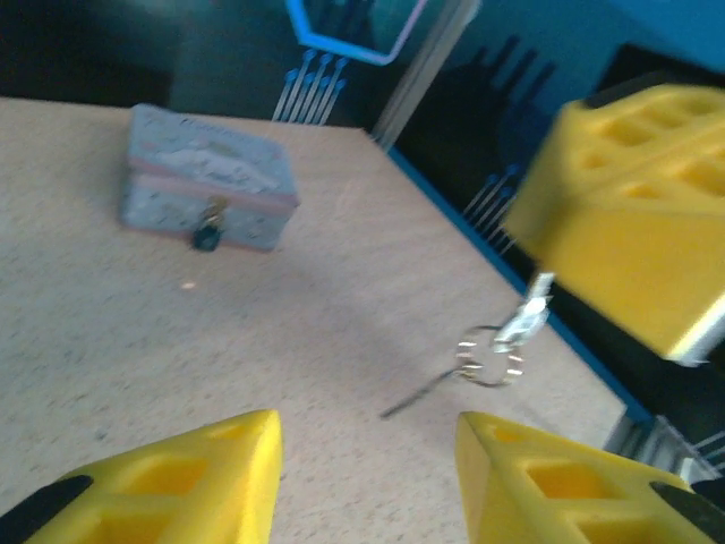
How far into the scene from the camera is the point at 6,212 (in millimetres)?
395

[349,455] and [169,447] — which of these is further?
[349,455]

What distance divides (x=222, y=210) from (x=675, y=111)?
0.42 m

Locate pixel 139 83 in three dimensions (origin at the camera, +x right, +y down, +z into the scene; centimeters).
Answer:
(-29.7, -25.1, 58.3)

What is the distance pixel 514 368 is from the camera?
60.4cm

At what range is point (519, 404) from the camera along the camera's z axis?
21.99 inches

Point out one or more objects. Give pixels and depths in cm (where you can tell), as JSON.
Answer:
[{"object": "small wire ring", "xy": [491, 358]}, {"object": "key", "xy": [530, 308]}, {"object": "padlock", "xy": [207, 236], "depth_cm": 46.6}]

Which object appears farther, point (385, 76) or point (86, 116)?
point (385, 76)

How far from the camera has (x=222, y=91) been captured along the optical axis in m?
0.67

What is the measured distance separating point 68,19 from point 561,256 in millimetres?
611

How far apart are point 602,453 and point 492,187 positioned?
2.681 feet

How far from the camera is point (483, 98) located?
32.36 inches

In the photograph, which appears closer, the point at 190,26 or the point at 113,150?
the point at 113,150

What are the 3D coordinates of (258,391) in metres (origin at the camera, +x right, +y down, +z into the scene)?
(-0.093, 0.108, 0.395)

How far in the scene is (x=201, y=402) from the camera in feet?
1.19

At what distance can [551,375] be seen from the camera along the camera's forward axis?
0.64 metres

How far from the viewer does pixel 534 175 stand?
10.2 cm

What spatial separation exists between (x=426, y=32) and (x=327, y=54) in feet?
0.73
